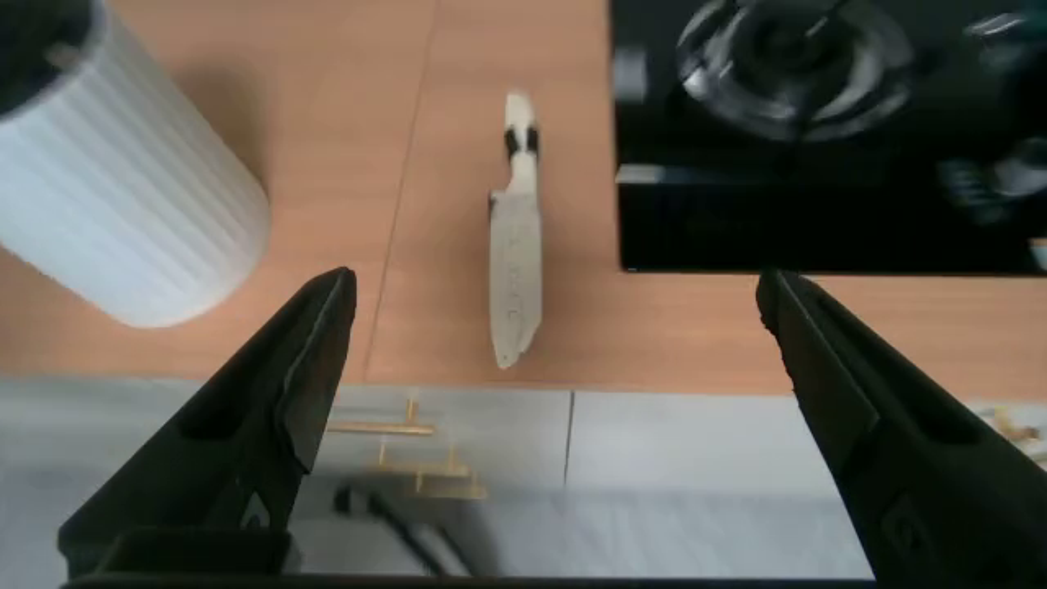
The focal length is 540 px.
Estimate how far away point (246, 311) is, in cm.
41.0
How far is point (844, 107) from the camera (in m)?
0.452
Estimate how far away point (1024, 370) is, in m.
0.365
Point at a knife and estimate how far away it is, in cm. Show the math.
Pixel: (514, 202)
Edges: (491, 230), (540, 230)
Size in the image = 540 - 491 = 49 px
Real size: about 3.8 cm
Distance from the camera = focal length * real size / size in the image = 540 * 3.8 / 49 = 41.9 cm
